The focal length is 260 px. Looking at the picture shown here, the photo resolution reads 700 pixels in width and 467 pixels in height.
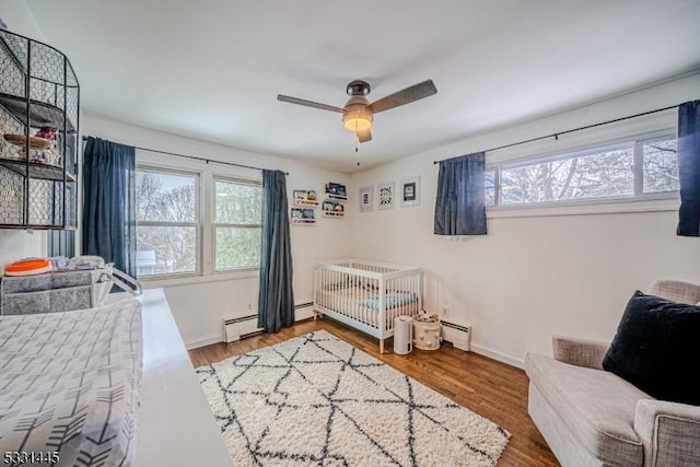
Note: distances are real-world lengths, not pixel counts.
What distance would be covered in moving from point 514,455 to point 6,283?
2.57 metres

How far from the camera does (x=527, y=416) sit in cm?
183

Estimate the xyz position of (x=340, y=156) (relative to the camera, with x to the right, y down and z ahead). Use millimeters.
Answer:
(-123, -1014, 3496)

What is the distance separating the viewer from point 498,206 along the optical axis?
2.66 m

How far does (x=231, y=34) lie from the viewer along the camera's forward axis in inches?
55.1

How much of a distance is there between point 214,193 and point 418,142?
2.42 metres

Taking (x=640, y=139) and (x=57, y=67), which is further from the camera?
(x=640, y=139)

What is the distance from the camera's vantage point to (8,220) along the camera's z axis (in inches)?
40.0

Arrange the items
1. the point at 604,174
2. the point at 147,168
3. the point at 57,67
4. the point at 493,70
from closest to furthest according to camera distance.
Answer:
the point at 57,67, the point at 493,70, the point at 604,174, the point at 147,168

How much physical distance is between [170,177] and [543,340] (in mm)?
4016

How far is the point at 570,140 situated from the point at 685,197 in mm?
807

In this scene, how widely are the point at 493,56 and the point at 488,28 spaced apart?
24 cm

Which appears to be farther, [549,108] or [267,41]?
[549,108]

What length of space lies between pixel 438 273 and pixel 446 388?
1298 mm

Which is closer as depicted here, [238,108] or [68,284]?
[68,284]

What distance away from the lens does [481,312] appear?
2.76 m

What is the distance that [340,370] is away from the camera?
237 cm

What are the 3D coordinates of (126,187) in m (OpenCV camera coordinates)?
(-2.07, -0.43, 2.45)

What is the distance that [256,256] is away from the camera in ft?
11.2

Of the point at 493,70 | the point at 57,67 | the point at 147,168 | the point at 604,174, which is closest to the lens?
the point at 57,67

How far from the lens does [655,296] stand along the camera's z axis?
1.53 meters

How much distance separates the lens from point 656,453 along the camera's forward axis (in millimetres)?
1007

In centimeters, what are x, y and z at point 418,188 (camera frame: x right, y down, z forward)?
(87, -57, 336)
